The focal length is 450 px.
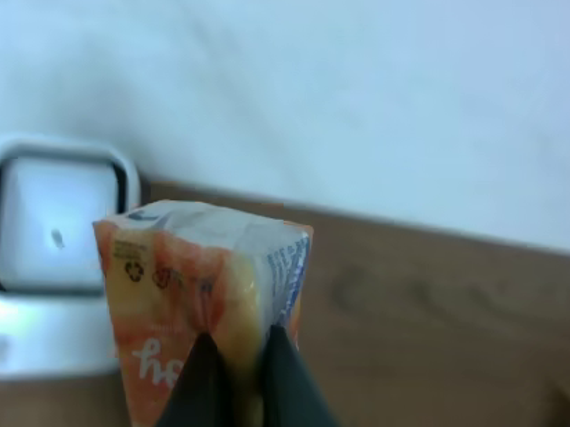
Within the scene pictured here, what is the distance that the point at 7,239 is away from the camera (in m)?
0.22

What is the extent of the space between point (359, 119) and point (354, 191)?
3.61 inches

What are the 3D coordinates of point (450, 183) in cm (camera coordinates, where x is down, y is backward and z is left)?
(-2.8, -43.2, -15.0)

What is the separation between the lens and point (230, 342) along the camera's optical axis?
0.08m

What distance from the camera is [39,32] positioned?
9.52 inches

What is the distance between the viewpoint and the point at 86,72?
0.884 ft

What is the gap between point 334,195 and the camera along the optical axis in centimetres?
42.2

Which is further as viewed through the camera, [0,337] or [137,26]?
[137,26]

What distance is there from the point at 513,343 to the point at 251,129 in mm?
332

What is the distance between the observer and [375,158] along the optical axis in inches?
15.15

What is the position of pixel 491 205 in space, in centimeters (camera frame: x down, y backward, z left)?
(-0.9, -47.4, -20.5)

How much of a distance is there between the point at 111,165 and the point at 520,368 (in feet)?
1.34

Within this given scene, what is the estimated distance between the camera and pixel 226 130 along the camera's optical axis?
331 millimetres

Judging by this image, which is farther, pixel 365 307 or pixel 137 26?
pixel 365 307

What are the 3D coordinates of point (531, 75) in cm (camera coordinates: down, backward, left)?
(-9.9, -33.7, -17.4)

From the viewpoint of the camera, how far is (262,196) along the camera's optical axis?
0.41 meters

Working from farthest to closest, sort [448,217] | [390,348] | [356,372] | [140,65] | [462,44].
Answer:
[448,217]
[390,348]
[356,372]
[462,44]
[140,65]

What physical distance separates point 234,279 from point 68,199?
0.640ft

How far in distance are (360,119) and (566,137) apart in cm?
18.8

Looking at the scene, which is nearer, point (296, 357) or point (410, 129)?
point (296, 357)

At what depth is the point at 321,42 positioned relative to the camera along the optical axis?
283mm

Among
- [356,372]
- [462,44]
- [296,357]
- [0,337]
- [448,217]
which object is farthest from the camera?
[448,217]

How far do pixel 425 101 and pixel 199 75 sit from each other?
0.17 m
